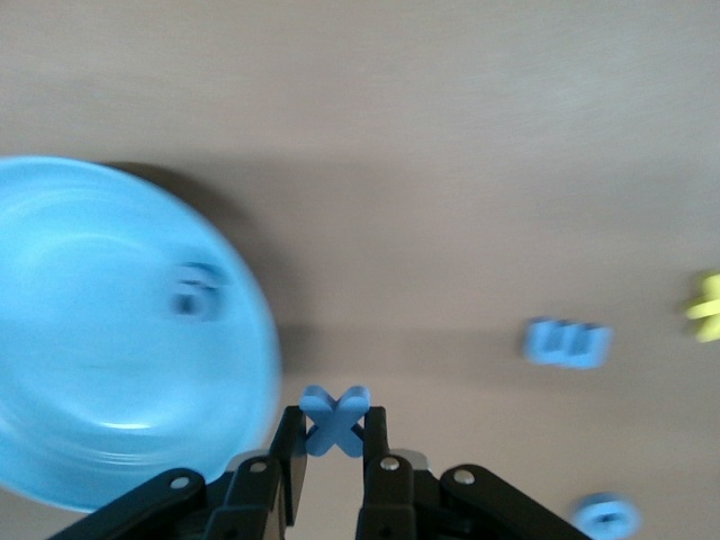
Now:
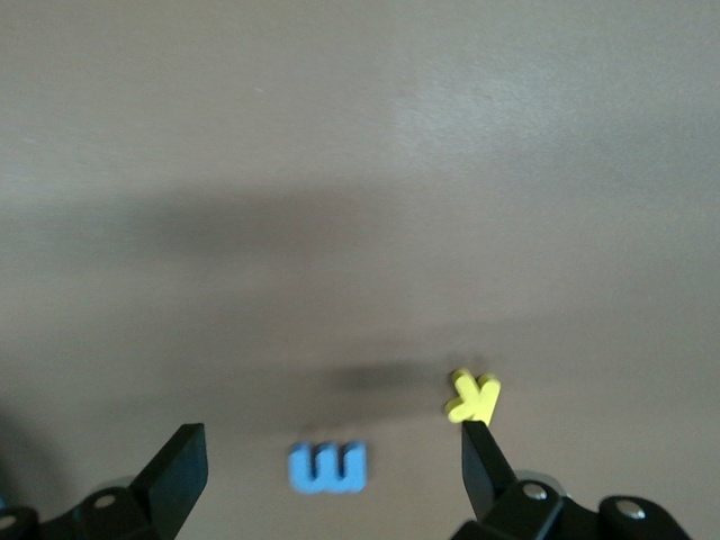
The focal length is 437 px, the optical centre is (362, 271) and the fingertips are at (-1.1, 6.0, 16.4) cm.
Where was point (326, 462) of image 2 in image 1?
[568, 337]
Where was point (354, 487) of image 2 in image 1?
[586, 365]
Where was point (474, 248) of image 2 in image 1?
out of view
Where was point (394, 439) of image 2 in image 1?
[634, 326]
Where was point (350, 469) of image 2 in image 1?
[592, 346]
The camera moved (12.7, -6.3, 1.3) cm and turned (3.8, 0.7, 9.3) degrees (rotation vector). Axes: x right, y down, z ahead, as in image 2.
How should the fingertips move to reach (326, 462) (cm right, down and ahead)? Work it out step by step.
Same point in image 1: (568, 337)
Lens distortion: small
With the camera's turn undone = (568, 337) rotated by (-3.8, -0.7, -9.3) degrees = (574, 332)
Parallax in x = 574 - 326 = 248 px
Pixels from centre = 574 - 362 = 212 px
Depth = (focal length × move right - pixels from centre × move ahead) / parallax = (437 × 12.7 - 212 × 1.3) / 248 = (5549.9 - 275.6) / 248 = 5274.3 / 248 = 21.3 cm
Right of the camera = (x - centre x) × depth / focal length = (326 - 362) × 21.3 / 437 = -1.8 cm
Down from the camera = (y - centre y) × depth / focal length = (462 - 271) × 21.3 / 437 = 9.3 cm
Offset = (right, down, depth) - fingertips = (-1.8, 9.3, 21.3) - (-1.1, 6.0, 16.4) = (-0.7, 3.3, 4.9) cm
Between the fingers? no
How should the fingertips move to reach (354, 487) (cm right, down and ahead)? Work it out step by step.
Same point in image 1: (586, 365)
Lens distortion: small
With the camera's turn undone = (586, 365) rotated by (-3.8, -0.7, -9.3) degrees = (597, 357)
Parallax in x = 597 - 354 = 243 px
Pixels from centre = 597 - 362 = 235 px
Depth = (focal length × move right - pixels from centre × move ahead) / parallax = (437 × 12.7 - 235 × 1.3) / 243 = (5549.9 - 305.5) / 243 = 5244.4 / 243 = 21.6 cm
Right of the camera = (x - centre x) × depth / focal length = (354 - 362) × 21.6 / 437 = -0.4 cm
Down from the camera = (y - centre y) × depth / focal length = (487 - 271) × 21.6 / 437 = 10.7 cm
Offset = (right, down, depth) - fingertips = (-0.4, 10.7, 21.6) - (-1.1, 6.0, 16.4) = (0.7, 4.7, 5.2) cm
Between the fingers? no
